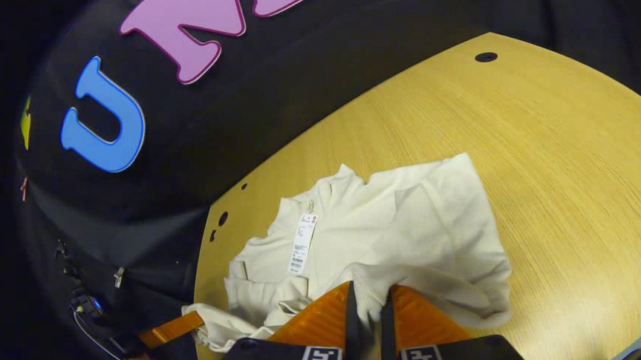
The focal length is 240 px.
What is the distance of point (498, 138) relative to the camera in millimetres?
259

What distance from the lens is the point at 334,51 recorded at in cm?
44.8

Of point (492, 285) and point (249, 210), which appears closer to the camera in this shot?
point (492, 285)

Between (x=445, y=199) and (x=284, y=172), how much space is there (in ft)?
1.32

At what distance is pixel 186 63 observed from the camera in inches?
14.30

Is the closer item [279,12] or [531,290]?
[531,290]

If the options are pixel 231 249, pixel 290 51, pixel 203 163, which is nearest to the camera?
pixel 290 51

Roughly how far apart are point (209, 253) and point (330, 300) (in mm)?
610

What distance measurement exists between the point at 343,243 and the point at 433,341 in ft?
0.85

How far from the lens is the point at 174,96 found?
1.358ft

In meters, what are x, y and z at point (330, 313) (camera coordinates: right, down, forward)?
(0.002, 0.076, 0.102)

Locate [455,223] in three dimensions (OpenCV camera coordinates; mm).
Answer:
(148, 56, 229)

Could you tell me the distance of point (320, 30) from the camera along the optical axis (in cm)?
39.7

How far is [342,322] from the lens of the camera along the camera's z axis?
94mm

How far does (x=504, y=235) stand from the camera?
0.19m

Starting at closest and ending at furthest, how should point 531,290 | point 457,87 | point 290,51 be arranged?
point 531,290 < point 457,87 < point 290,51

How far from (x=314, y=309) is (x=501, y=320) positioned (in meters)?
0.18

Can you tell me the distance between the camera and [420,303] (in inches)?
3.97

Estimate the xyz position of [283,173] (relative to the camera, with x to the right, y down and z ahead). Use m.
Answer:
(-0.092, -0.019, 0.582)

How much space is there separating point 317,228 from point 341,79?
0.39 m

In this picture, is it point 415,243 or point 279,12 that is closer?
point 415,243

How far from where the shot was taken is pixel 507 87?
290mm

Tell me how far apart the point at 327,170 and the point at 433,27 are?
1.558 ft
